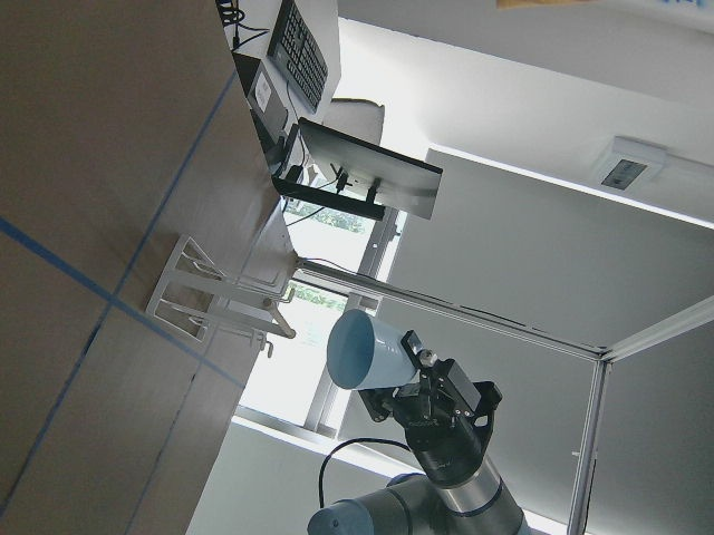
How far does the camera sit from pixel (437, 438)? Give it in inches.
24.2 in.
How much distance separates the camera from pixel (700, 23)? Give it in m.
2.148 m.
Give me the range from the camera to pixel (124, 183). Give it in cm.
62.0 cm.
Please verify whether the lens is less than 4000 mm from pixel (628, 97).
Yes.
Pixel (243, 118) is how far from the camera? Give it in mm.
891 mm.
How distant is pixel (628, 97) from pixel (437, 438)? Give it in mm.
2129 mm.
